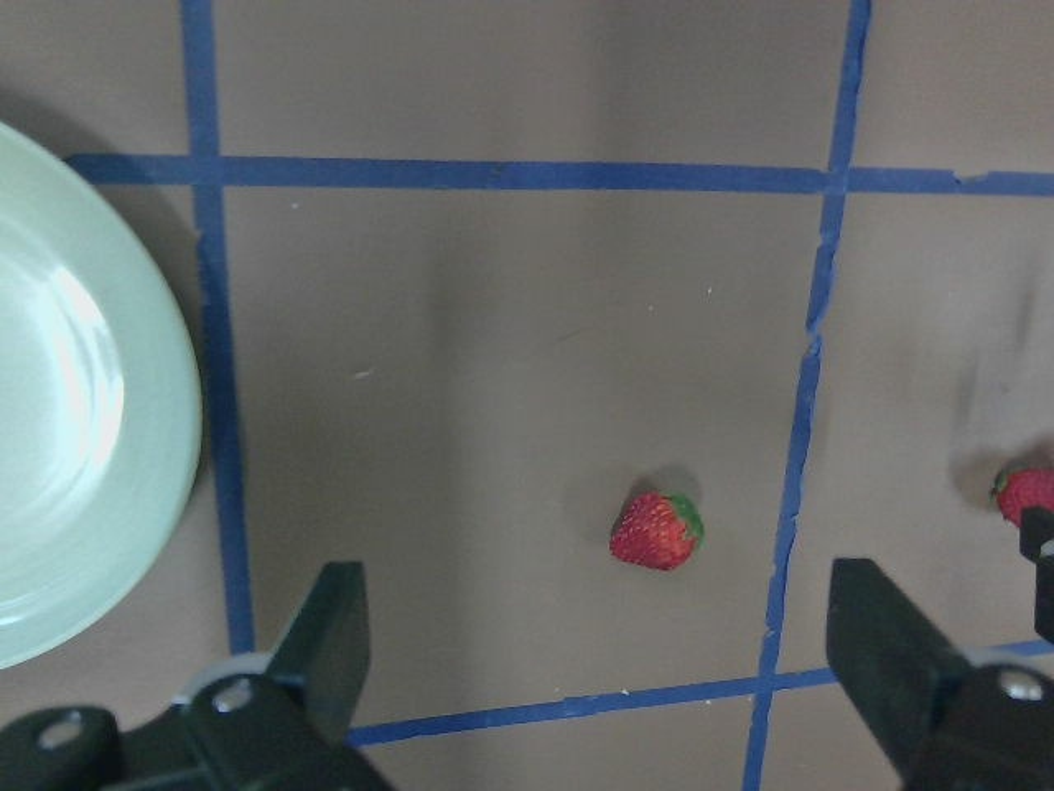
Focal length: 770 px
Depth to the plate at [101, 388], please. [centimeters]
26.6 centimeters.

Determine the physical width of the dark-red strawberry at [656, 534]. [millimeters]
35 millimeters.

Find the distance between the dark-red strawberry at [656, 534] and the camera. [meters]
0.308 meters.

